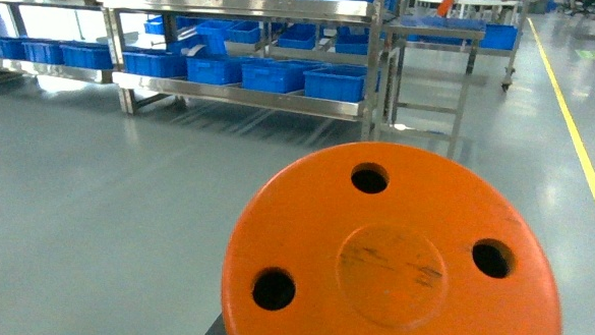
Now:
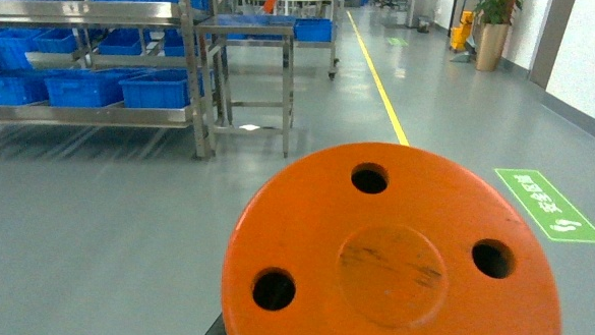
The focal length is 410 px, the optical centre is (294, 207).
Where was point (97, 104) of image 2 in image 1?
[280, 90]
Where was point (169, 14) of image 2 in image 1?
[363, 13]
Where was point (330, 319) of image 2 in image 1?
moved
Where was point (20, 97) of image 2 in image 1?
[220, 78]
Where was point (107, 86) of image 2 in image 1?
[290, 75]
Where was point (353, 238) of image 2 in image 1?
moved
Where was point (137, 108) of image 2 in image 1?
[315, 98]
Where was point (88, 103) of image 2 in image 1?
[273, 88]
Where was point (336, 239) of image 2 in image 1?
moved
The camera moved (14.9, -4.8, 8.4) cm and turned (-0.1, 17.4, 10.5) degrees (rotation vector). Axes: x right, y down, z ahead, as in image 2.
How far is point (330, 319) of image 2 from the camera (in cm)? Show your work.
Same point in image 1: it moved, so can't triangulate
Depth ≈ 8.0 cm
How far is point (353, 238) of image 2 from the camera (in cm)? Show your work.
Same point in image 1: it moved, so can't triangulate
Depth ≈ 8.6 cm
